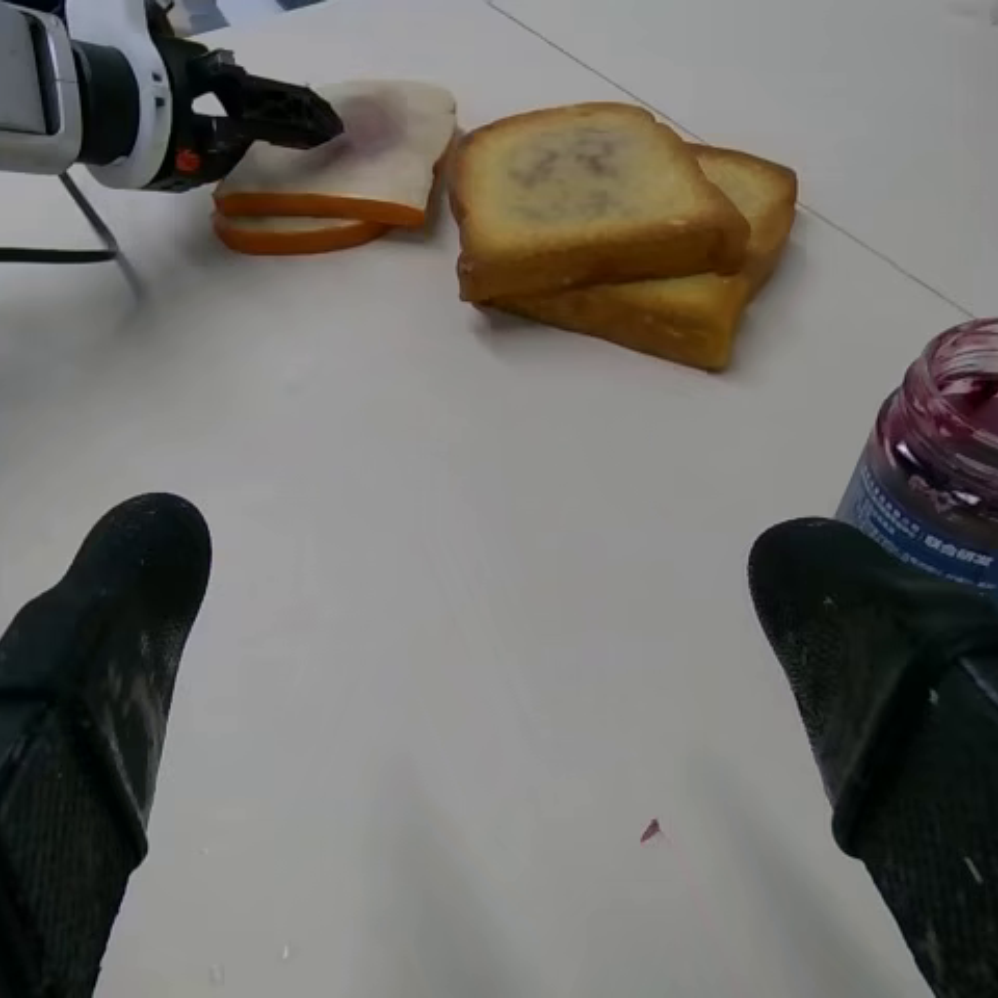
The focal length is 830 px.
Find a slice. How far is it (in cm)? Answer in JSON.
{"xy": [576, 196], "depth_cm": 33.8}
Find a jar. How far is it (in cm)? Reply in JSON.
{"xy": [959, 487], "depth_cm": 18.7}
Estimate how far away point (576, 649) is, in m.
0.239
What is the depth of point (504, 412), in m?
0.313
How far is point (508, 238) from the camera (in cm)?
32.3
